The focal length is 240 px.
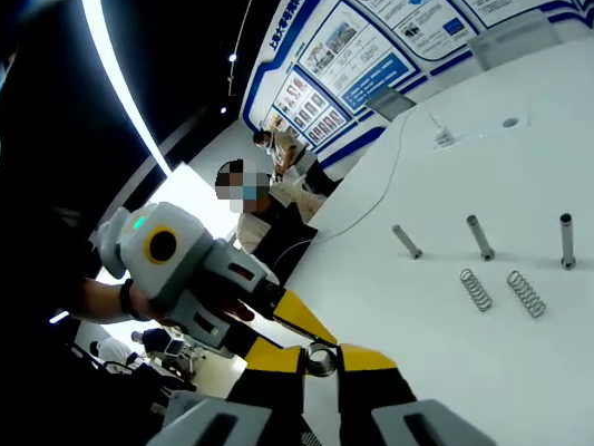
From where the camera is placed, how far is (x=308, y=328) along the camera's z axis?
139 mm

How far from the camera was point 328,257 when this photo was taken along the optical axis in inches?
20.90

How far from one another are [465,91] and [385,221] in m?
0.65

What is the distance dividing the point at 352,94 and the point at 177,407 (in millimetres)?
3003

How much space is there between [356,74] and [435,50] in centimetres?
98.6

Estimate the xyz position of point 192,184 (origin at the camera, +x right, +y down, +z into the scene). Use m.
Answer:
(-2.066, -0.766, 4.261)

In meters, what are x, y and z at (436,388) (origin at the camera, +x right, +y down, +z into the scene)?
(0.118, 0.145, 0.140)

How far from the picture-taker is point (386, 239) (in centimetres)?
39.1

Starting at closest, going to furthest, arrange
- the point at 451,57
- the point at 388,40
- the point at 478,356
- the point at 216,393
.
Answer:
the point at 478,356, the point at 451,57, the point at 388,40, the point at 216,393

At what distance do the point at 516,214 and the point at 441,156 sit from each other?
11.12 inches

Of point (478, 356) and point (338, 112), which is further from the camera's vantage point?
point (338, 112)

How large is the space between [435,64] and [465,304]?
227.5 cm

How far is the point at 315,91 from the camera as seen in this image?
9.301 feet

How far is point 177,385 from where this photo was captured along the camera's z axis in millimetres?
2228

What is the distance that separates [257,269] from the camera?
0.567 feet

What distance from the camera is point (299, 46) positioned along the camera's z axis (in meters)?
2.30

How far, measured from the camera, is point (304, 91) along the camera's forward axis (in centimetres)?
295.7

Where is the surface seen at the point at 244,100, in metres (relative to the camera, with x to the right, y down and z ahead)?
(-1.068, -2.377, 4.079)

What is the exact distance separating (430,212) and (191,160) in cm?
487.0

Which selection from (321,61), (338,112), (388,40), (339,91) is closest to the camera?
(388,40)

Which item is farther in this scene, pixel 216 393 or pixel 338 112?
pixel 338 112

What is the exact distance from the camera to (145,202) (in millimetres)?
3903

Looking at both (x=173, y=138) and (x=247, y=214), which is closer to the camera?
(x=247, y=214)
